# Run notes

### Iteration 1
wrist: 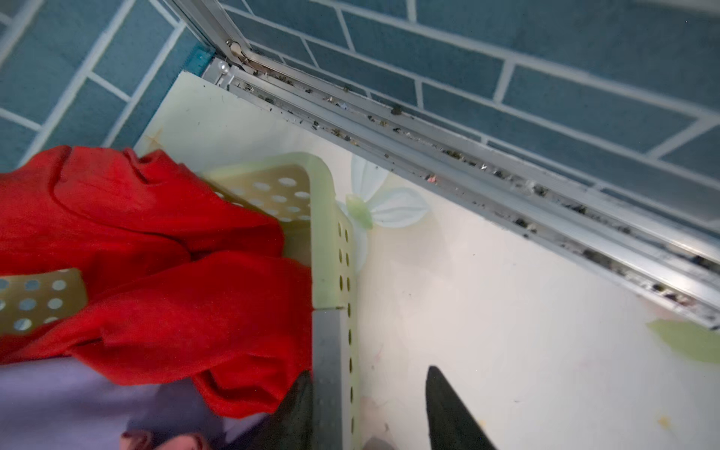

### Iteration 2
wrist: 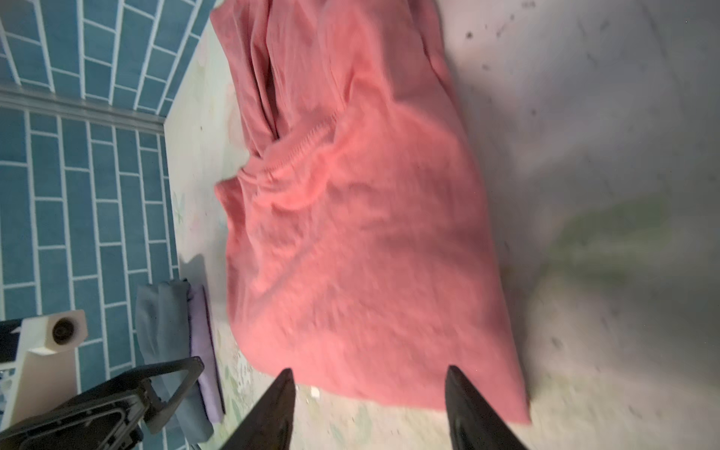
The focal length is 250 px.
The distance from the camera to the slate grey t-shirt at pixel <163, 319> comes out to 16.6 inches.
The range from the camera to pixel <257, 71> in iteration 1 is 12.0 inches.
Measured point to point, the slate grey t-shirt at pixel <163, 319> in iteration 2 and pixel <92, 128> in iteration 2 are 18.8 inches apart.
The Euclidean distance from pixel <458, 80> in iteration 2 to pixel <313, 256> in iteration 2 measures 5.1 inches.
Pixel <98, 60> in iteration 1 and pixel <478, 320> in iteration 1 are 15.7 inches apart.
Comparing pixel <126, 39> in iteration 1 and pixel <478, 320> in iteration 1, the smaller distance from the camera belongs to pixel <478, 320> in iteration 1.
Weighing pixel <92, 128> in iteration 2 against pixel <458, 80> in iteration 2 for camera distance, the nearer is pixel <458, 80> in iteration 2.
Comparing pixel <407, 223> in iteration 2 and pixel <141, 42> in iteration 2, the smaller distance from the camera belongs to pixel <407, 223> in iteration 2.
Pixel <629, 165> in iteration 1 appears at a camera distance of 6.5 inches.
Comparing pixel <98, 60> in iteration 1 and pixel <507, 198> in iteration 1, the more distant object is pixel <98, 60> in iteration 1.
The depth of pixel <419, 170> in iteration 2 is 5.0 inches.
